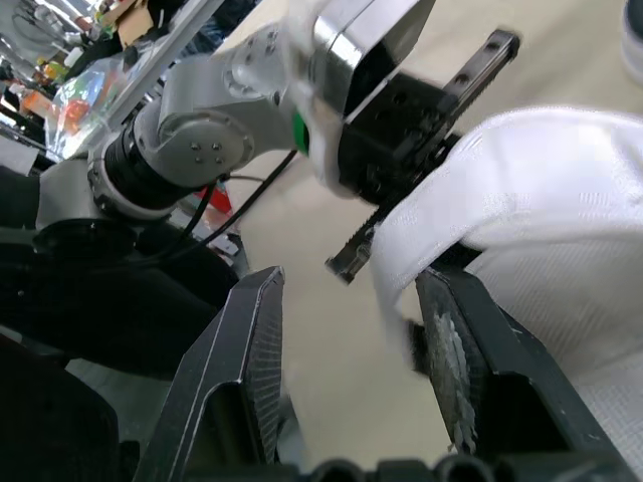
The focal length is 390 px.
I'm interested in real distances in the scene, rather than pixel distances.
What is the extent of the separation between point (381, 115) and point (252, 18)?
533mm

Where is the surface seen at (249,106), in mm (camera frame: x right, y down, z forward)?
(-39, -72, 202)

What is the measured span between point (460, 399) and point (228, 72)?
0.198m

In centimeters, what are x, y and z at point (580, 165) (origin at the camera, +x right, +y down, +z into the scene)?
(5.5, -1.7, 8.3)

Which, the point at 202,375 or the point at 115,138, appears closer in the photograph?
the point at 202,375

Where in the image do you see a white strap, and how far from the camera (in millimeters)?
(521, 191), 85 millimeters

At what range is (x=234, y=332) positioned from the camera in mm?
69

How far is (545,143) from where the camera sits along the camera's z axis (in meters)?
0.086

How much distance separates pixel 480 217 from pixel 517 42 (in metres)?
0.113

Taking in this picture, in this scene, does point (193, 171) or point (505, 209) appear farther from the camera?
point (193, 171)

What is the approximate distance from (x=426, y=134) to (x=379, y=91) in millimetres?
26

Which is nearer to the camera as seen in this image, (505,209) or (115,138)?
(505,209)

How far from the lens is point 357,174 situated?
0.164 m

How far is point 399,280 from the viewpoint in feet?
0.307

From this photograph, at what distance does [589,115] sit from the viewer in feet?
0.277

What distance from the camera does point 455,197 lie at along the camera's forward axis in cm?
9.0

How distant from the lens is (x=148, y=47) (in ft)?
3.894

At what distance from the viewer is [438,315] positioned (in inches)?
3.11
